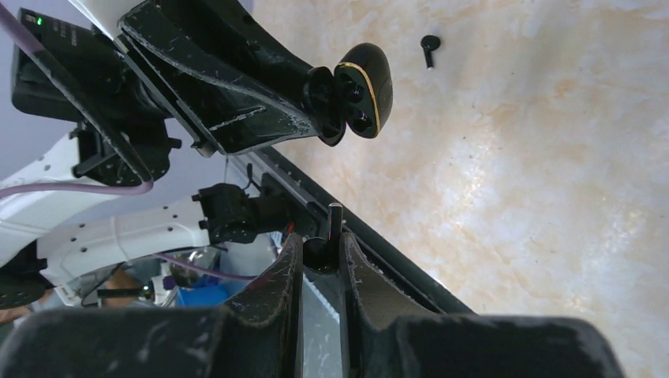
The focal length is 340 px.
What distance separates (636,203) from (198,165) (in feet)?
2.568

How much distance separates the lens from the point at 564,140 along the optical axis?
250 mm

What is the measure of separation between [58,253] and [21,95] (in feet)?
0.826

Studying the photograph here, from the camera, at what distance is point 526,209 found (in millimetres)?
277

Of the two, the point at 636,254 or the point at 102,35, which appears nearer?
the point at 636,254

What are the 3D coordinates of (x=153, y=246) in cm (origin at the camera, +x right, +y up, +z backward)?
(-24.9, -7.6, -46.5)

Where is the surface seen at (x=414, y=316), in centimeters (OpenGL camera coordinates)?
(0.8, -1.2, -3.4)

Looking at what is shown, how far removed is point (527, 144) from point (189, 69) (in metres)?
0.251

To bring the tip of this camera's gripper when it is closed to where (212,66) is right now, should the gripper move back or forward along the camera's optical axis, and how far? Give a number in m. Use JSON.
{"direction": "forward", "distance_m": 0.046}

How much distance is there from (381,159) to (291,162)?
22.0 centimetres

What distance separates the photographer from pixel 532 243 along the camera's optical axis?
0.276 metres

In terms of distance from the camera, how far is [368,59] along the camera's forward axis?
177mm

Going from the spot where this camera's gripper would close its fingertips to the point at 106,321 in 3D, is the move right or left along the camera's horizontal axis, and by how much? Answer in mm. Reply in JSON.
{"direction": "left", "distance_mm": 18}

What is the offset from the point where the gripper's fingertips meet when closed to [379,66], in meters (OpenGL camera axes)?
(0.028, 0.087, -0.033)

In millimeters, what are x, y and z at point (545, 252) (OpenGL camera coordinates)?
(167, -48, -268)

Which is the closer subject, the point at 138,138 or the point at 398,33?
the point at 138,138

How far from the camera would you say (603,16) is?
0.225 metres

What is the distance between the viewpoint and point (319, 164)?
20.27 inches

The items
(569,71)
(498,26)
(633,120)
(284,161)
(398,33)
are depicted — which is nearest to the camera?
(633,120)

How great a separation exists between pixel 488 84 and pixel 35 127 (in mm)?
722

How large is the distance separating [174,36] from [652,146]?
0.297m

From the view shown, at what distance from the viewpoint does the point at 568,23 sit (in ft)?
0.792

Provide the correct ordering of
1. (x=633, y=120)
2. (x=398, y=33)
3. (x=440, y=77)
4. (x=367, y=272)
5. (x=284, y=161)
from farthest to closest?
(x=284, y=161), (x=398, y=33), (x=440, y=77), (x=633, y=120), (x=367, y=272)

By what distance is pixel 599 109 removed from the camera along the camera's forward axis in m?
0.231

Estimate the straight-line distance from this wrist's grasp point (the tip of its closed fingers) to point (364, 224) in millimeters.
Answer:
303

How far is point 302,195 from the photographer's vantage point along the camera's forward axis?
1.833 ft

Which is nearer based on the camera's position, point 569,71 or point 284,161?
point 569,71
